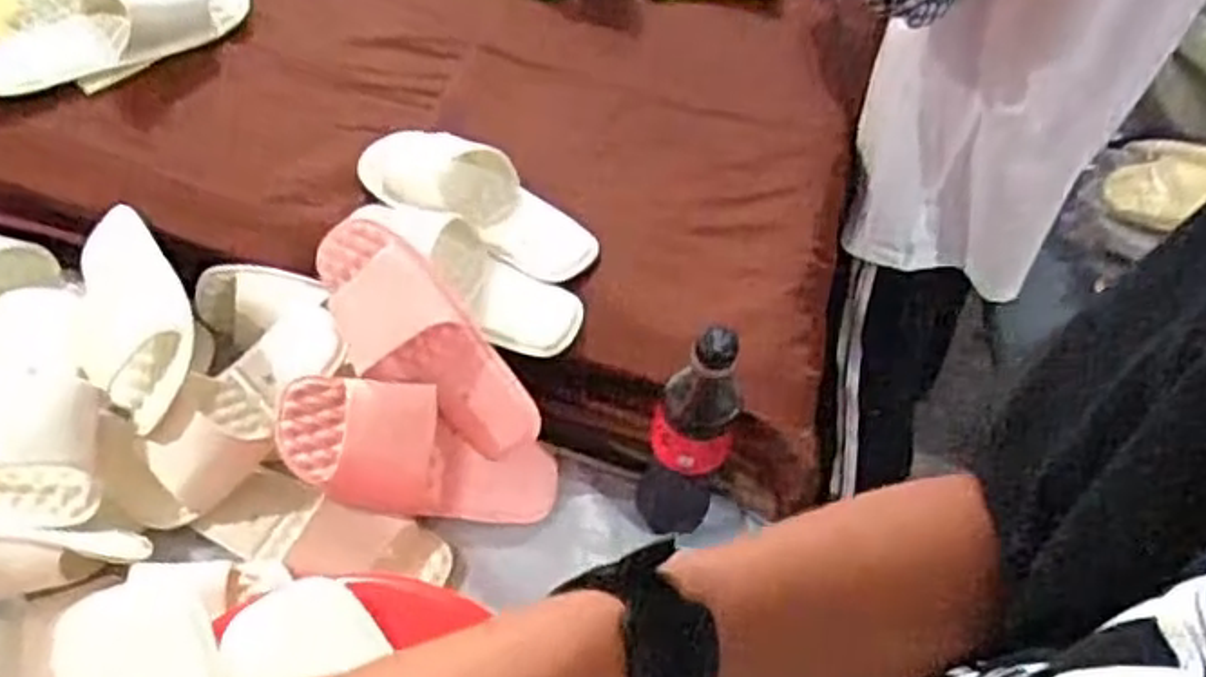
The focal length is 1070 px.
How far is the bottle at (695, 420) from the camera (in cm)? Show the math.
Edges: (718, 326), (665, 535)
Physical size ≈ 17.0 cm
Apparent size = √((718 − 665)² + (535 − 326)²) = 216 px
Distance = focal length × physical size / apparent size = 1070 × 17.0 / 216 = 84.2 cm
